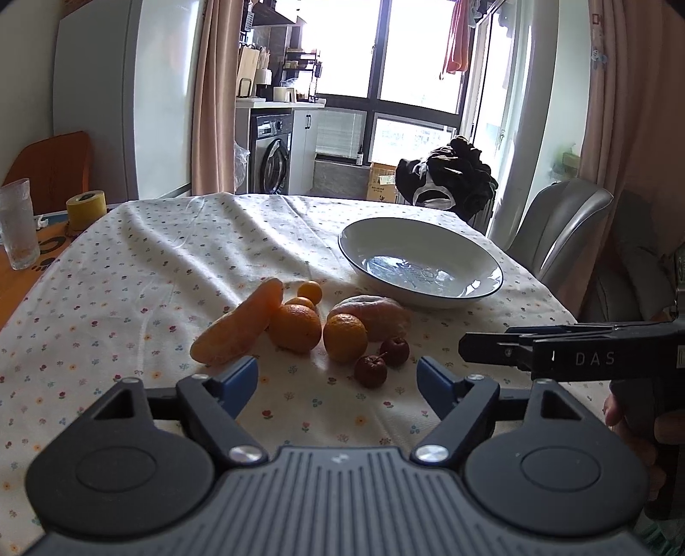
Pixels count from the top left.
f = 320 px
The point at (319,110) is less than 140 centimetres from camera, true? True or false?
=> False
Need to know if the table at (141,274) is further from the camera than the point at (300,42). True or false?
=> False
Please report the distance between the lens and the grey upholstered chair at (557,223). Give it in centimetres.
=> It's 100.6 centimetres away.
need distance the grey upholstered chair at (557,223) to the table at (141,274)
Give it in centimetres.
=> 129.7 centimetres
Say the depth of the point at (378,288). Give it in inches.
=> Its depth is about 12.8 inches.
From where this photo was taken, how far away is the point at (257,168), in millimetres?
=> About 1708 millimetres.
